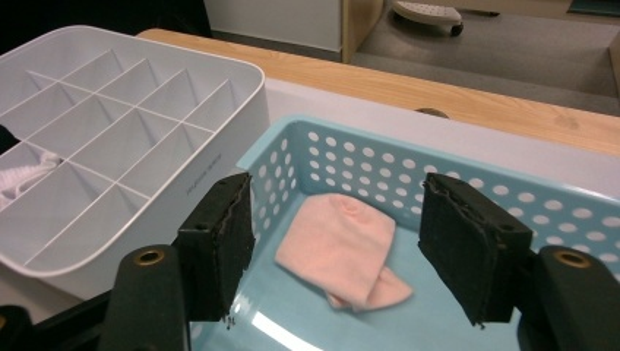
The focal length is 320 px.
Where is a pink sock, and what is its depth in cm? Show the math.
Pixel: (339, 246)
Edges: (292, 224), (411, 289)
Apparent size = sqrt((411 - 292)^2 + (289 - 224)^2) = 136 px
True size ≈ 10.1 cm
Depth = focal length * true size / apparent size = 320 * 10.1 / 136 = 23.8 cm
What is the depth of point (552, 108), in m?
0.383
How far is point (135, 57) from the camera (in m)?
0.385
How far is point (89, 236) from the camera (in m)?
0.239
